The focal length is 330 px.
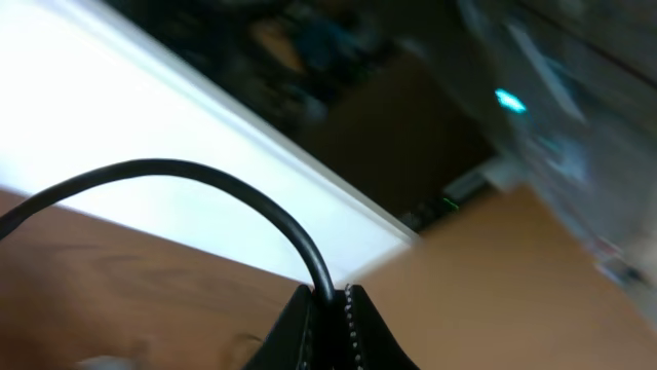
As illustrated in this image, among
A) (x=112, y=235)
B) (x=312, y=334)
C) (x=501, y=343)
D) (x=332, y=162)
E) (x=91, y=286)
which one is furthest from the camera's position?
(x=332, y=162)

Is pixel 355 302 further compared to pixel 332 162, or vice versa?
pixel 332 162

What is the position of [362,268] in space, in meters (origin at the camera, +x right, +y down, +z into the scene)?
(0.113, 0.294, 1.178)

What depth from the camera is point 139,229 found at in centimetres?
74.9

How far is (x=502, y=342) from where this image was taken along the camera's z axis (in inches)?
33.59

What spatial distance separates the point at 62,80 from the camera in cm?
48.1

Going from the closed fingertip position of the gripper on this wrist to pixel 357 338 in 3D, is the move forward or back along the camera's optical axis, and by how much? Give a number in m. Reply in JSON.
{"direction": "back", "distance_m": 0.030}

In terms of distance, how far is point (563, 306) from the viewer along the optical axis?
80.6 cm

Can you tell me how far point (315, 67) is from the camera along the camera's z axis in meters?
2.677

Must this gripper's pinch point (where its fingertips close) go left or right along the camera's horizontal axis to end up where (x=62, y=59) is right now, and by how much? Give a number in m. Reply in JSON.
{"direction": "left", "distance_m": 0.375}

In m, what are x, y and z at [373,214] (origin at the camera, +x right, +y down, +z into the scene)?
(0.122, 0.083, 0.961)

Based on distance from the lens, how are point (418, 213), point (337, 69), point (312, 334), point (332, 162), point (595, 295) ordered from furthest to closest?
1. point (337, 69)
2. point (332, 162)
3. point (418, 213)
4. point (595, 295)
5. point (312, 334)

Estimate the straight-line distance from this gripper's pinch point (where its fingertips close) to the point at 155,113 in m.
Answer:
0.566

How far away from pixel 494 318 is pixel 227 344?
0.686 m

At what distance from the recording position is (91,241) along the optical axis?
651 millimetres

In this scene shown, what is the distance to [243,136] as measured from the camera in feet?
2.093

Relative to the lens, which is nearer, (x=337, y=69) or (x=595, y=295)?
(x=595, y=295)

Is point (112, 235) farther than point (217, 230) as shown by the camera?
No

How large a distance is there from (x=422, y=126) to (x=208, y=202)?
83.5 cm

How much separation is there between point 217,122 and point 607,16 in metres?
3.045

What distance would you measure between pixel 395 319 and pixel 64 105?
984mm

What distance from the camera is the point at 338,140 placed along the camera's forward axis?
4.885 feet

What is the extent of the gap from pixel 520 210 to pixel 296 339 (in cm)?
103.2

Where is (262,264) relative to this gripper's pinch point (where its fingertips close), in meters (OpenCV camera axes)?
(-0.203, 0.203, 0.901)

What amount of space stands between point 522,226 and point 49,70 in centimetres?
107.3

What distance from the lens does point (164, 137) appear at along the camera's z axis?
592 millimetres

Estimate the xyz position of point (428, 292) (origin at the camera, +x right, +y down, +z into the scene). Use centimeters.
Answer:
(29.8, 32.6, 101.4)
